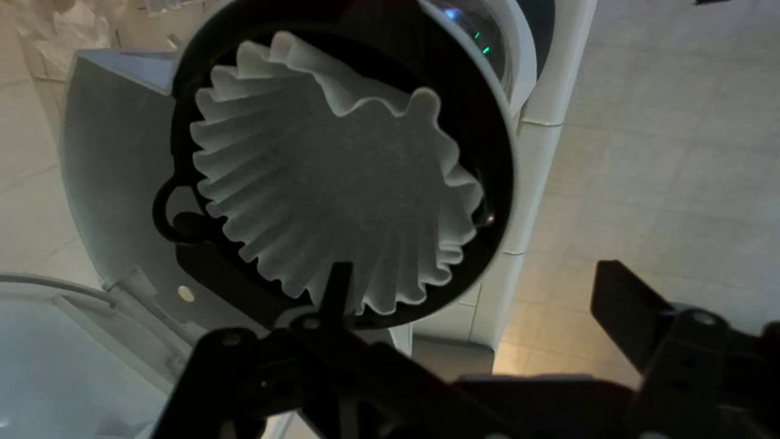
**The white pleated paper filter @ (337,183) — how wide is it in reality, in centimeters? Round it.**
About 12 cm across.

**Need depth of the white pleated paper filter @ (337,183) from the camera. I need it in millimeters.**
That's 242 mm.

